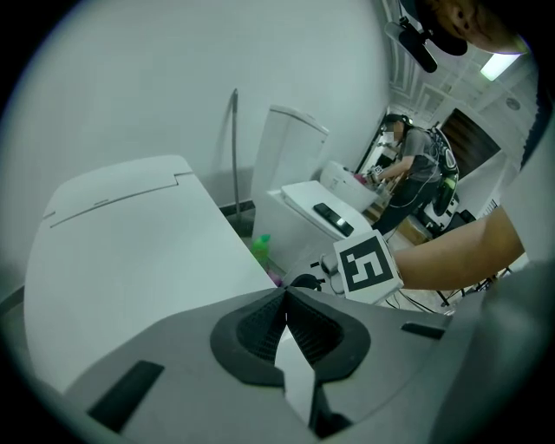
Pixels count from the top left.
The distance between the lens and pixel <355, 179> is 1298 millimetres.
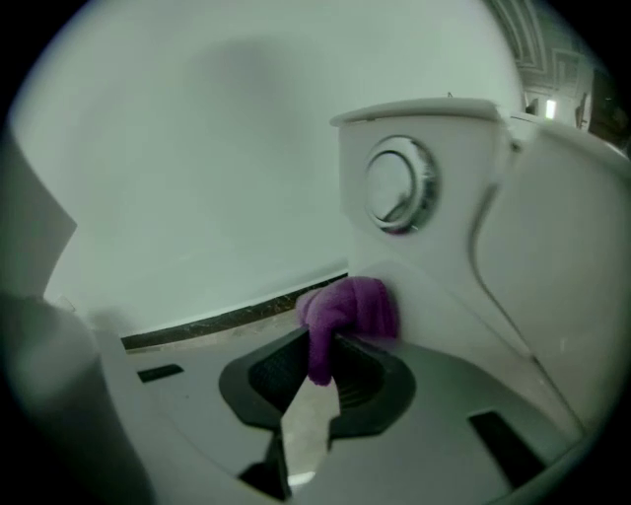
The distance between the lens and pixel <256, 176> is 304 millimetres.
